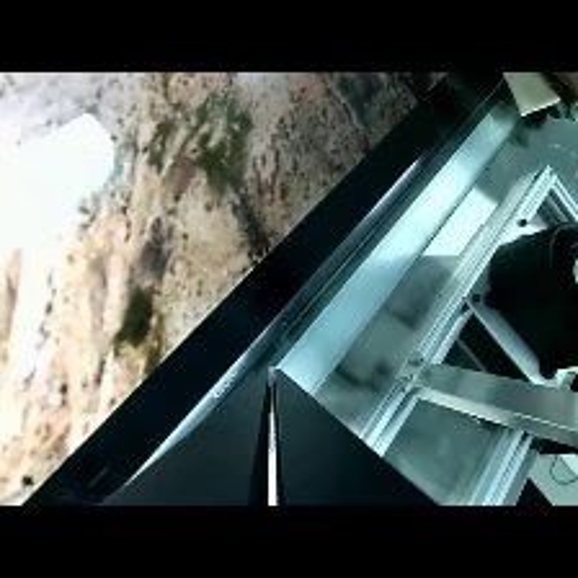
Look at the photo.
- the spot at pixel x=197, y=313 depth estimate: 46.9 cm
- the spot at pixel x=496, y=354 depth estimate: 60.6 cm
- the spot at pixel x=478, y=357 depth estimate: 60.2 cm
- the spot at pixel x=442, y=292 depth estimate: 60.3 cm
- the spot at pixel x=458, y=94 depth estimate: 69.0 cm
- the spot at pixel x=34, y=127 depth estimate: 43.6 cm
